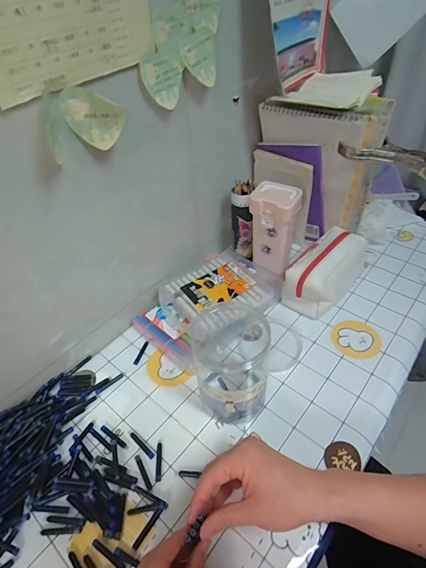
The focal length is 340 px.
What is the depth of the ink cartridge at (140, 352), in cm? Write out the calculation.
Endpoints: (147, 341), (134, 365)
True size ≈ 4.5 cm
Size in the image = √((147 − 134)² + (365 − 341)²) = 27 px
Distance = focal length × true size / size in the image = 340 × 4.5 / 27 = 56.7 cm
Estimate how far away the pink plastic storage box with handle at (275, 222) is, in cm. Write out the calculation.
Endpoints: (281, 184), (263, 268)
True size ≈ 16.2 cm
Size in the image = √((281 − 263)² + (268 − 184)²) = 86 px
Distance = focal length × true size / size in the image = 340 × 16.2 / 86 = 64.0 cm
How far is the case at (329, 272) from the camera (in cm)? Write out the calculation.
Endpoints: (359, 235), (291, 309)
True size ≈ 18.8 cm
Size in the image = √((359 − 291)² + (309 − 235)²) = 100 px
Distance = focal length × true size / size in the image = 340 × 18.8 / 100 = 63.9 cm
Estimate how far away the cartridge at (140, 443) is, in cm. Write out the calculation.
Endpoints: (130, 432), (153, 458)
True size ≈ 4.7 cm
Size in the image = √((153 − 130)² + (458 − 432)²) = 35 px
Distance = focal length × true size / size in the image = 340 × 4.7 / 35 = 45.7 cm
